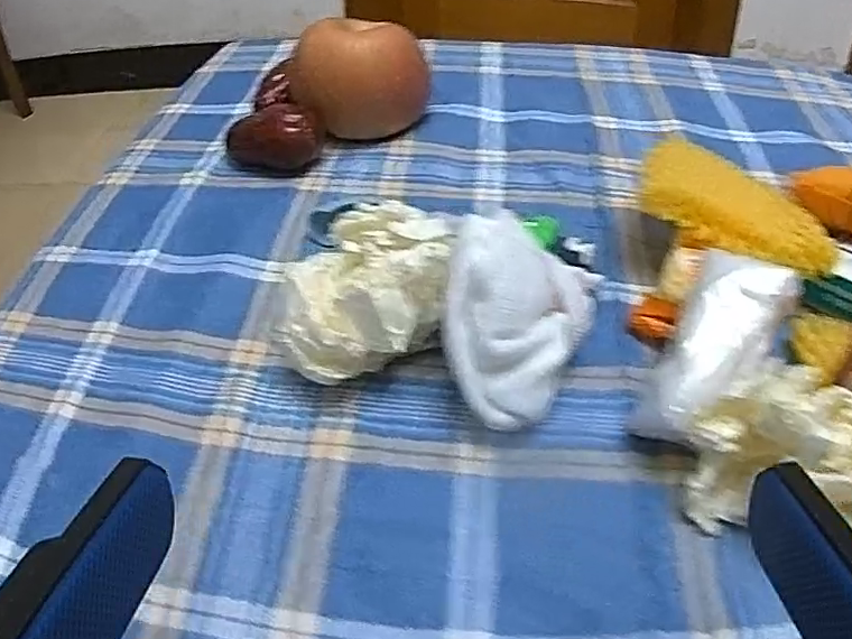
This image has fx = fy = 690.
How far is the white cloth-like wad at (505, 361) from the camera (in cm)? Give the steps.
Actual size ≈ 6.1 cm
Edges: (490, 428), (534, 237)
Size in pixels = sqrt((534 - 490)^2 + (428 - 237)^2) = 196 px
Depth = focal length * actual size / size in pixels = 690 * 6.1 / 196 = 21.5 cm
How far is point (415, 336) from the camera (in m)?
0.222
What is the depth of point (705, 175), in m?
0.268
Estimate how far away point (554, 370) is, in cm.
21.1
